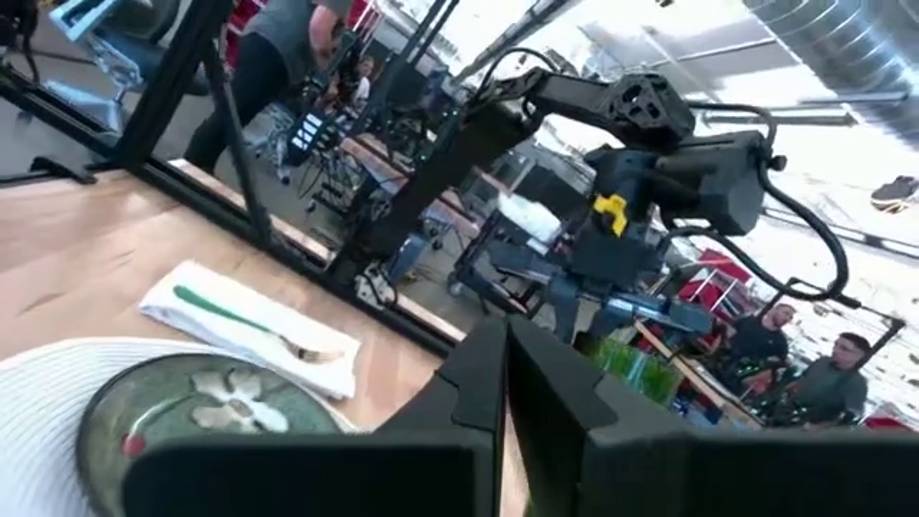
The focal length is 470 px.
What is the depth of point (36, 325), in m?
0.373
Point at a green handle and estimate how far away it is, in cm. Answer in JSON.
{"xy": [190, 296], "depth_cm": 51.8}
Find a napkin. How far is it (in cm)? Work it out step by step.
Position in the image: (326, 378)
Edges: (157, 283), (352, 371)
Apparent span = √((352 - 157)² + (371 - 283)²) = 214 px
Physical span ≈ 24.0 cm
Depth = focal length × physical span / apparent span = 470 × 24.0 / 214 = 52.7 cm
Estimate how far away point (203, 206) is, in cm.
71.3
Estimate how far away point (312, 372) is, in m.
0.534
